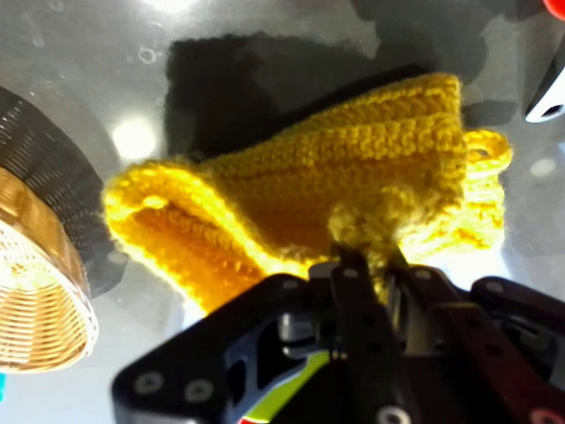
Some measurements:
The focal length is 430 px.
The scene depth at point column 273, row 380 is 12 cm.
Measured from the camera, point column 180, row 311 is 39 cm away.
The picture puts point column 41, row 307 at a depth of 36 cm.
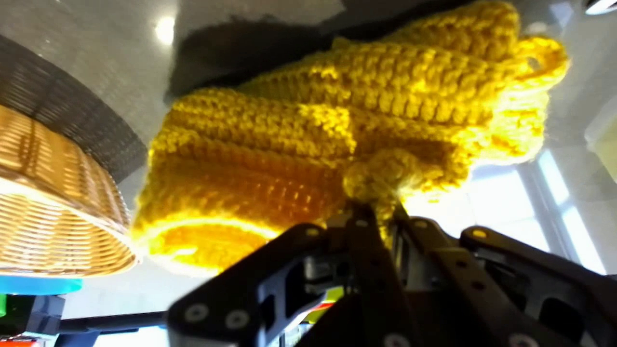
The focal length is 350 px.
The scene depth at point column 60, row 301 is 66 cm.
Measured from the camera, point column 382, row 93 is 15 cm away.
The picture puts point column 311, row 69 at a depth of 16 cm.
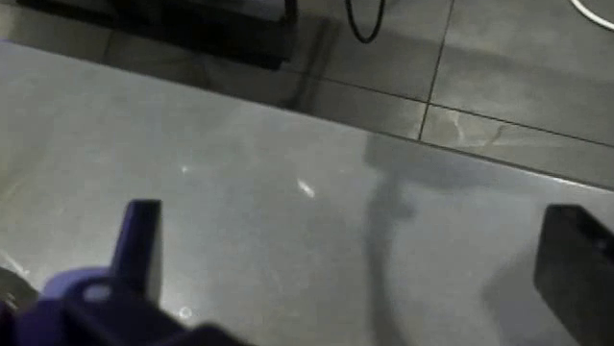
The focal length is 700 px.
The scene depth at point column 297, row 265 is 37 cm.
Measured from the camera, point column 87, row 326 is 10 cm away.
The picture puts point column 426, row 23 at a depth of 130 cm.
